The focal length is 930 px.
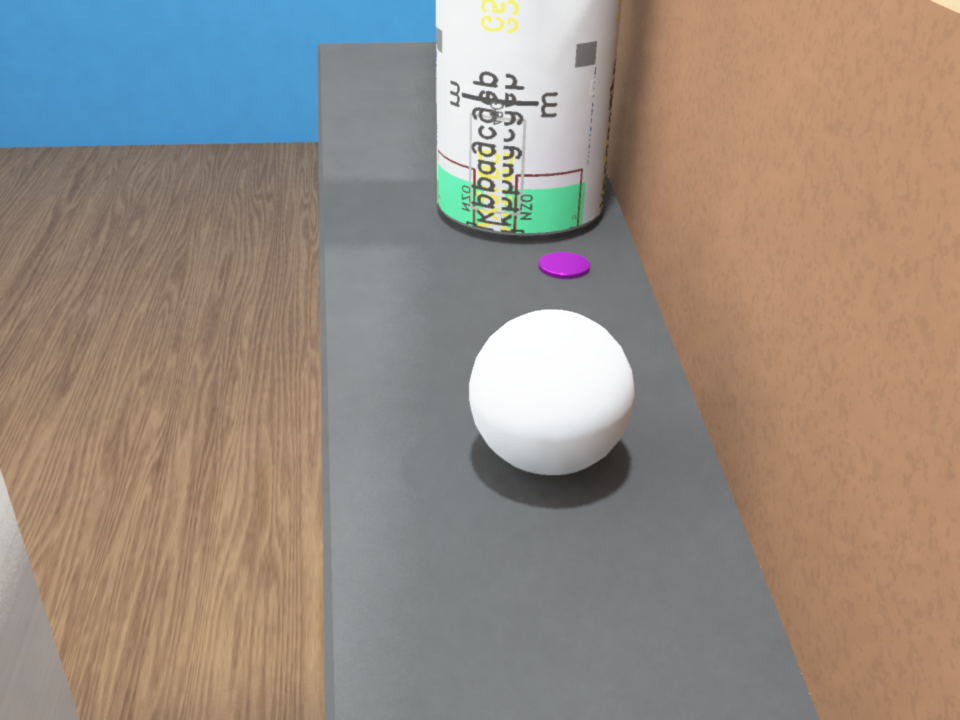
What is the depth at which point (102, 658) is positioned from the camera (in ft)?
4.32

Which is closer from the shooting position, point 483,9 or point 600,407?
point 600,407

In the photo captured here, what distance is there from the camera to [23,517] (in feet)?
5.14

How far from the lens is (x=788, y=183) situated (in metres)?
0.19

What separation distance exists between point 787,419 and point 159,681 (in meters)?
1.28

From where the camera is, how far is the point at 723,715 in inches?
6.74

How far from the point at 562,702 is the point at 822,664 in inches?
1.89

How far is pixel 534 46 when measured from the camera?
0.31 m

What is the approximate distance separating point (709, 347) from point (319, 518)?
1.40 metres

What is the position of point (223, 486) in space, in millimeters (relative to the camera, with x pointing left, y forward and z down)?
(453, 1646, 224)

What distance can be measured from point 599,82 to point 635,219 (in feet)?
0.17

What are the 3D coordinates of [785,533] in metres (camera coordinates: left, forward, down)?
(-0.062, 0.189, 0.035)

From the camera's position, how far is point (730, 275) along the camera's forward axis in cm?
22.8

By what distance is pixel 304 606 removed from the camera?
1.41 meters

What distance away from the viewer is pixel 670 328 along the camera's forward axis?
29.1 centimetres

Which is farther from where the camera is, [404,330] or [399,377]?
[404,330]

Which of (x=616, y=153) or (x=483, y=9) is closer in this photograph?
(x=483, y=9)
